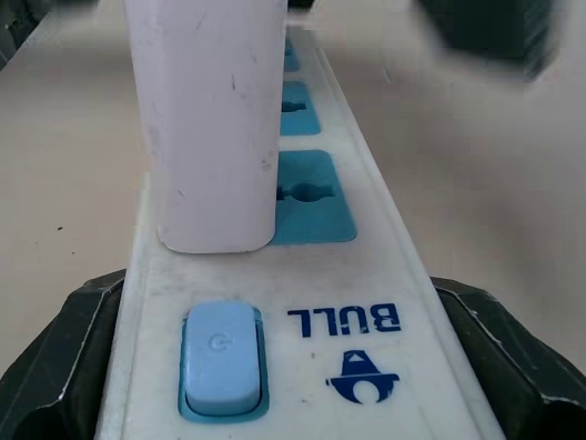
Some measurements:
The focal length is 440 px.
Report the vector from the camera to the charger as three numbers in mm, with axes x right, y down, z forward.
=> -4, -20, 67
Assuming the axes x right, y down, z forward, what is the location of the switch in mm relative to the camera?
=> -2, 17, 64
